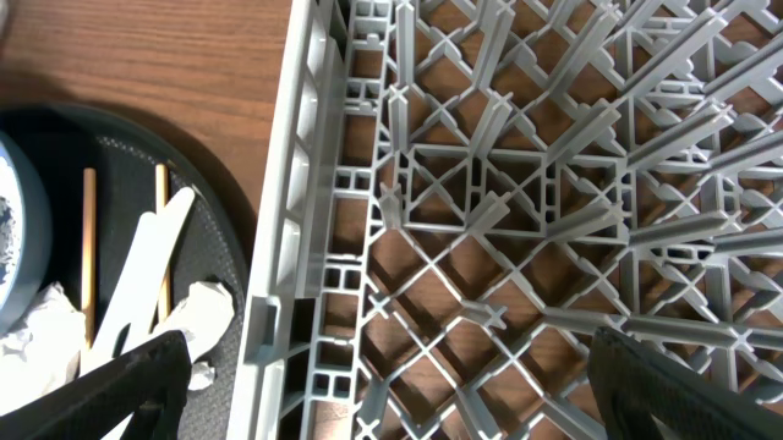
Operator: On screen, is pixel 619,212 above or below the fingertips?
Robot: above
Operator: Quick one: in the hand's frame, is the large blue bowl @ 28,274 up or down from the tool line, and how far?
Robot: down 6.4 cm
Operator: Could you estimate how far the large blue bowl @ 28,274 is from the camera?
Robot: about 24.8 cm
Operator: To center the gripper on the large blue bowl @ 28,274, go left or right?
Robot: left
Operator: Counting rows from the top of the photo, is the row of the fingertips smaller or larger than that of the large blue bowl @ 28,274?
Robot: larger
